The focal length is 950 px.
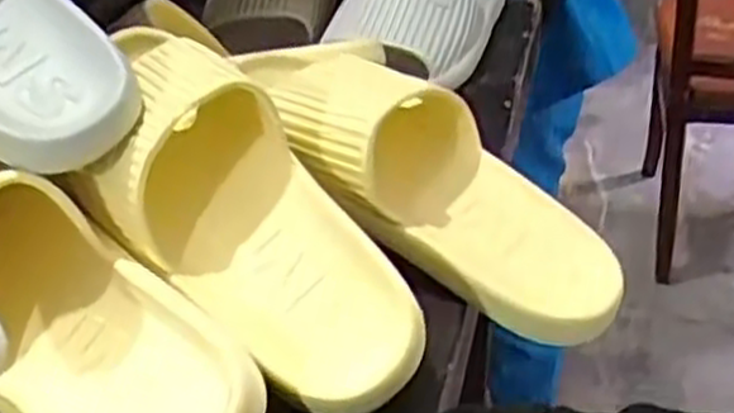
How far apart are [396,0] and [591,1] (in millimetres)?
247

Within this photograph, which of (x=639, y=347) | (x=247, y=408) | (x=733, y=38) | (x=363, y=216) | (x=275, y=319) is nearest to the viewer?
(x=247, y=408)

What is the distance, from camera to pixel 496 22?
2.472 feet

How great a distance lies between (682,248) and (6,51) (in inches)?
74.34

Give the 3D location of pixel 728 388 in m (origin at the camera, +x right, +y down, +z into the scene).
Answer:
(0.672, 0.338, 1.804)

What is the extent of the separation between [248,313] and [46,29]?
175 millimetres

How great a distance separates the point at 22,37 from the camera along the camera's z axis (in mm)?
472

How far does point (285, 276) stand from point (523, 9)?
0.45 meters

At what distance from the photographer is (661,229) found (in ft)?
6.90

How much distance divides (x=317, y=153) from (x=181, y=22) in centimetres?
19.6

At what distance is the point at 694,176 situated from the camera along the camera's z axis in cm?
219.0

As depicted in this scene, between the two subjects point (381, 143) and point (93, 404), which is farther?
point (381, 143)

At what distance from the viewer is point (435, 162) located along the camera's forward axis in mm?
535

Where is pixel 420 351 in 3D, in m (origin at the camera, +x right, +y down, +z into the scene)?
(0.025, 0.068, 0.451)

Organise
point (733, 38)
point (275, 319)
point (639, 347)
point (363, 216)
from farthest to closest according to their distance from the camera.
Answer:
point (733, 38) → point (639, 347) → point (363, 216) → point (275, 319)

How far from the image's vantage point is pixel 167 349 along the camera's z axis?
0.43 meters

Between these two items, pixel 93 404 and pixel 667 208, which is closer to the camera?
pixel 93 404

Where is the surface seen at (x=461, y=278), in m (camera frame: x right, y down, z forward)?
(0.050, 0.038, 0.509)

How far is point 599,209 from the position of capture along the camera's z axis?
218.4 cm

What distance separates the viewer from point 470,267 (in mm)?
513

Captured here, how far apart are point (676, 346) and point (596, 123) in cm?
81.8

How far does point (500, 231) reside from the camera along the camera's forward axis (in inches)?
21.04
